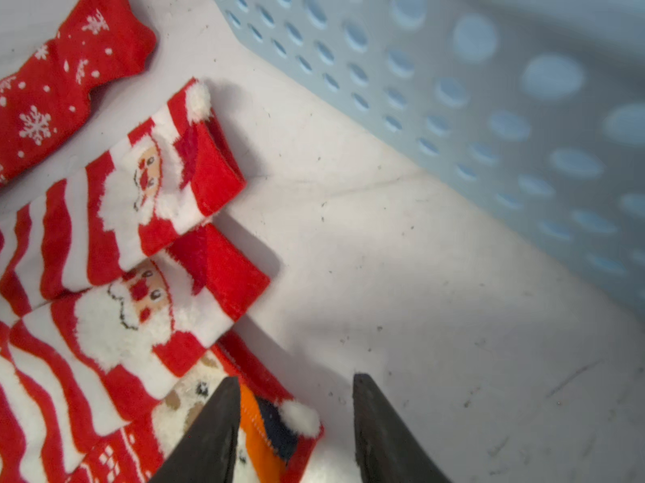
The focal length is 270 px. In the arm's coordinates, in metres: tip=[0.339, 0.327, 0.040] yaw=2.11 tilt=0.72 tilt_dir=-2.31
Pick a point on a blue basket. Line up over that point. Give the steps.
Blue basket: at (544, 129)
Spot straight below the gripper: (307, 374)
Offset right in the image ≈ 0.064 m
Offset up in the image ≈ 0.063 m
Image right, in the arm's axes = (cos(yaw), sin(yaw)) = (cos(2.11), sin(2.11)) = (-0.513, 0.858)
Image up, in the arm's axes = (-sin(yaw), cos(yaw)) = (-0.858, -0.513)
Move = offset right × image right + offset up × image up = 0.064 × (-0.513, 0.858) + 0.063 × (-0.858, -0.513) = (-0.087, 0.023) m
Goal = tip + move = (0.339, 0.327) + (-0.087, 0.023) = (0.252, 0.350) m
Distance to move = √((-0.087)² + 0.023²) = 0.090 m
Lined up already (within 0.02 m)? 0.090 ≥ 0.02, so no
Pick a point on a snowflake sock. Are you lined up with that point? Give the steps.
Snowflake sock: at (1, 135)
Spot straight below the gripper: (307, 374)
Offset right in the image ≈ -0.209 m
Offset up in the image ≈ 0.128 m
Image right, in the arm's axes = (cos(yaw), sin(yaw)) = (cos(2.11), sin(2.11)) = (-0.513, 0.858)
Image up, in the arm's axes = (-sin(yaw), cos(yaw)) = (-0.858, -0.513)
Move = offset right × image right + offset up × image up = -0.209 × (-0.513, 0.858) + 0.128 × (-0.858, -0.513) = (-0.003, -0.245) m
Goal = tip + move = (0.339, 0.327) + (-0.003, -0.245) = (0.336, 0.082) m
Distance to move = √((-0.003)² + (-0.245)²) = 0.245 m
Lined up (within 0.02 m)? 0.245 ≥ 0.02, so no
